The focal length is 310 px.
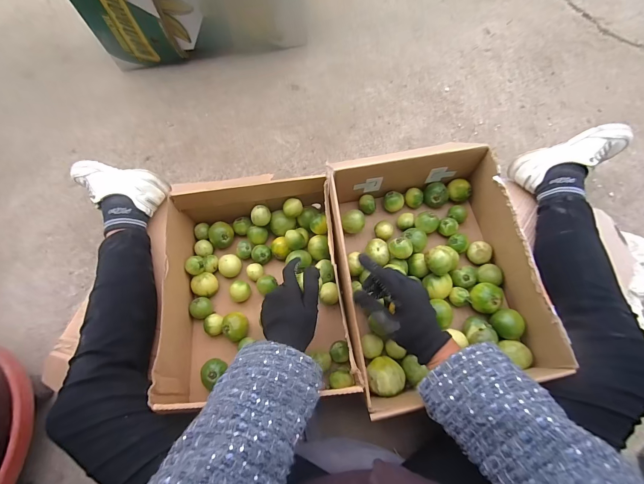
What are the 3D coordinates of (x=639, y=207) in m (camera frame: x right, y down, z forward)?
(0.722, -0.079, 0.716)

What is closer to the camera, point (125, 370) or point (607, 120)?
point (125, 370)

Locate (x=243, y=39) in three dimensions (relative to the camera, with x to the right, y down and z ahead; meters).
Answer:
(-0.234, -0.603, 0.939)

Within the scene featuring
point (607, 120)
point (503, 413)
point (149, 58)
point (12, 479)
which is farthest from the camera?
point (149, 58)

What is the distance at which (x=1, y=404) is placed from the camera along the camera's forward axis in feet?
1.626

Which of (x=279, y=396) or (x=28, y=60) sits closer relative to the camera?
(x=279, y=396)

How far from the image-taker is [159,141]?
84.2cm

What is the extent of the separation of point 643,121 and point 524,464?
981mm

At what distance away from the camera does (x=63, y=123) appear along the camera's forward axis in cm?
87.6

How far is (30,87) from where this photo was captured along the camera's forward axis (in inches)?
37.32

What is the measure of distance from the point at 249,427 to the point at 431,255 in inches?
13.64

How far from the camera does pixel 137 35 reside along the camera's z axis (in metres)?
0.855

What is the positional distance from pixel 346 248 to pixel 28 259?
28.63 inches

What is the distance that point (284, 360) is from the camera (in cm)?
37.2

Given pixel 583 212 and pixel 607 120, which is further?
pixel 607 120

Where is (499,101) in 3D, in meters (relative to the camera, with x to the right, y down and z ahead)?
(0.486, -0.385, 0.864)

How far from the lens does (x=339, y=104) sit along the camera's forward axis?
0.866 m

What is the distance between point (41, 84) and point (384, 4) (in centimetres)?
110.7

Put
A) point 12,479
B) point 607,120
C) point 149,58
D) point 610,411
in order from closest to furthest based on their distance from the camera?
point 610,411
point 12,479
point 607,120
point 149,58

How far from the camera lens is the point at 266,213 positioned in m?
0.562

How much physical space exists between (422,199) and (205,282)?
0.420 metres

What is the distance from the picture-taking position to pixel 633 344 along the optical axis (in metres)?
0.406

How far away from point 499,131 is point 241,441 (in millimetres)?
890
